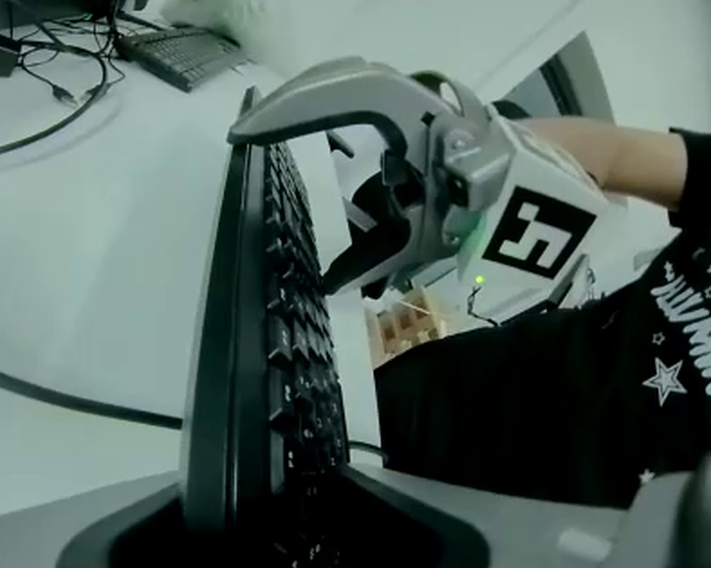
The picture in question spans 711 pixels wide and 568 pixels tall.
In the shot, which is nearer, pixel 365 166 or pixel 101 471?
pixel 101 471

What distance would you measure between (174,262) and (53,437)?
12.9 cm

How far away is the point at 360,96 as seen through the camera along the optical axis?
127 mm

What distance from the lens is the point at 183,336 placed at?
0.135 meters

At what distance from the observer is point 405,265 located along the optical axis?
0.218 meters

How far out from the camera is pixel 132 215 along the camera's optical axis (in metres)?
0.151

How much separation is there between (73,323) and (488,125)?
240 mm

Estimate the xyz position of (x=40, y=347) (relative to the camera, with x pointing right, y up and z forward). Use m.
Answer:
(-0.143, -0.023, 0.070)

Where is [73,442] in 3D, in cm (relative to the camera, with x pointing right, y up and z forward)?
(-11.7, -6.5, 6.2)

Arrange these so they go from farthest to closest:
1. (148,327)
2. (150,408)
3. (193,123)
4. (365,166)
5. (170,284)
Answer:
1. (365,166)
2. (193,123)
3. (170,284)
4. (148,327)
5. (150,408)

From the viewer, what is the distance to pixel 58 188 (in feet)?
0.374

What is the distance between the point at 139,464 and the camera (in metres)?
0.080

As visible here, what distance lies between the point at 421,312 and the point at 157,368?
5.508ft

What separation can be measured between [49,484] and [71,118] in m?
0.266

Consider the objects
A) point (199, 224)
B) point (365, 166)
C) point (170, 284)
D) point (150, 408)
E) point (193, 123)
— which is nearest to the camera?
point (150, 408)

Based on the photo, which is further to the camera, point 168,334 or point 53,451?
point 168,334

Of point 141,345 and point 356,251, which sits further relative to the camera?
point 356,251

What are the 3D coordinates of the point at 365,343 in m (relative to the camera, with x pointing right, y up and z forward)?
(0.011, -0.060, 0.278)

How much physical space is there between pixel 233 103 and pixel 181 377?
18.37 inches

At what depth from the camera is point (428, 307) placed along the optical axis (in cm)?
168.8

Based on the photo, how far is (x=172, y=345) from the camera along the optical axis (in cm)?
12.6

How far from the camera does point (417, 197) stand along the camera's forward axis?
7.42 inches

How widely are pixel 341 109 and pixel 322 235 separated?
20.8 centimetres
